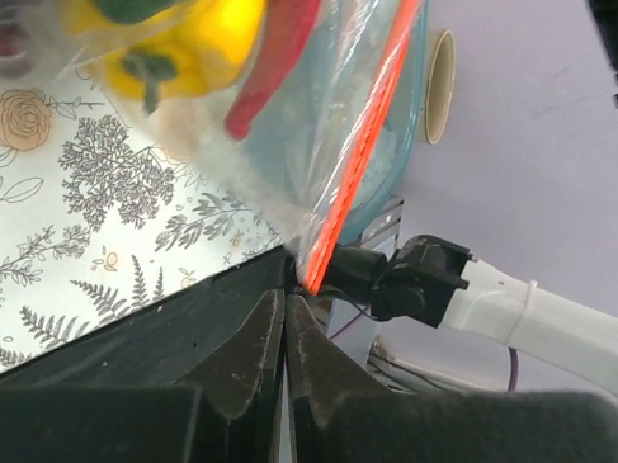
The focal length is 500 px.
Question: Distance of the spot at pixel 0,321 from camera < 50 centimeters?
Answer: Yep

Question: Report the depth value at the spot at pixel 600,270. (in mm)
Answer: I'd say 709 millimeters.

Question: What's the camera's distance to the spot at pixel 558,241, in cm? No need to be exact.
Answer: 72 centimeters or so.

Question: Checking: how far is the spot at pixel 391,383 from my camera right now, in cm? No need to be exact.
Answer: It's 82 centimeters away.

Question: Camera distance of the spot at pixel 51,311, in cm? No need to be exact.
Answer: About 24 centimeters.

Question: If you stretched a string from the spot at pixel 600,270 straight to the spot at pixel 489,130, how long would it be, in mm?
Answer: About 252 millimeters, straight-line.

